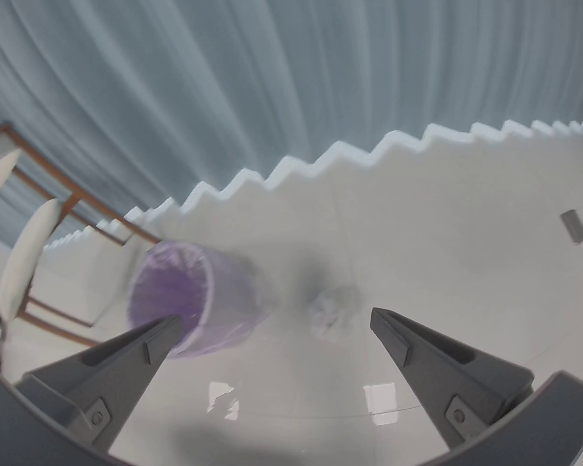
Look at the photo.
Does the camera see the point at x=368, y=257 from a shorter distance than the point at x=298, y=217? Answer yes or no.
yes
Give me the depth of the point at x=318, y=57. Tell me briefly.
Roughly 410 millimeters from the viewpoint.
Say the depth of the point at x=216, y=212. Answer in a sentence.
The camera is 738 millimeters from the point at x=216, y=212.
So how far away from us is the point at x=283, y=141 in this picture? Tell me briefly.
Around 670 millimeters.
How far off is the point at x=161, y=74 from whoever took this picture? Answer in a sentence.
I'd estimate 389 millimeters.
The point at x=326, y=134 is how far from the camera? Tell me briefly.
Estimated at 611 millimeters.
